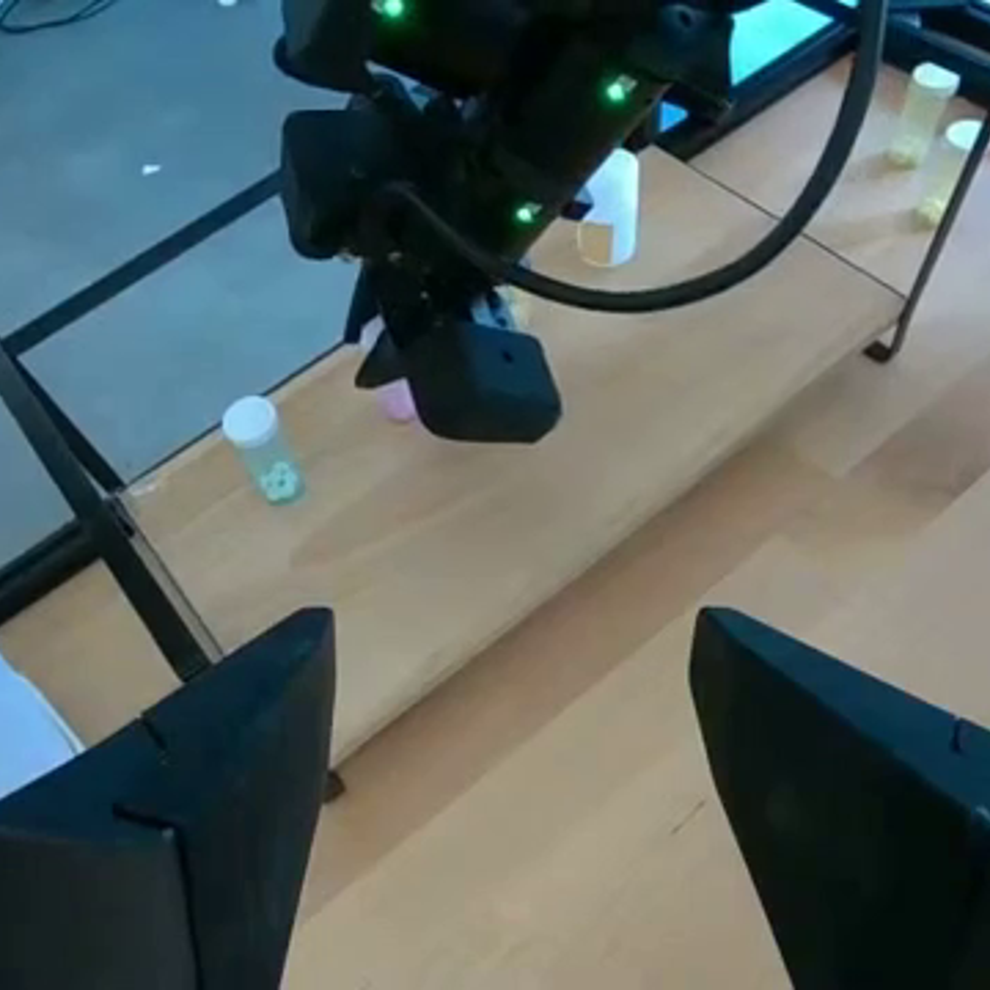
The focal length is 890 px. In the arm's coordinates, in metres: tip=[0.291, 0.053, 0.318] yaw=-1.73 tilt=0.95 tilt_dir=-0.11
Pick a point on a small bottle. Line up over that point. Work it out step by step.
Small bottle: at (251, 416)
Going straight down, the gripper lands at: (506, 978)
Error right in the image ≈ -0.112 m
Error up in the image ≈ 0.229 m
Image right, in the arm's axes = (cos(yaw), sin(yaw)) = (cos(-1.73), sin(-1.73)) = (-0.159, -0.987)
Image up, in the arm's axes = (-sin(yaw), cos(yaw)) = (0.987, -0.159)
Move = error right × image right + error up × image up = -0.112 × (-0.159, -0.987) + 0.229 × (0.987, -0.159) = (0.244, 0.074) m
Goal = tip + move = (0.291, 0.053) + (0.244, 0.074) = (0.535, 0.127) m
Distance to move = √(0.244² + 0.074²) = 0.255 m
Lined up before the move (within 0.02 m)? 0.255 ≥ 0.02, so no
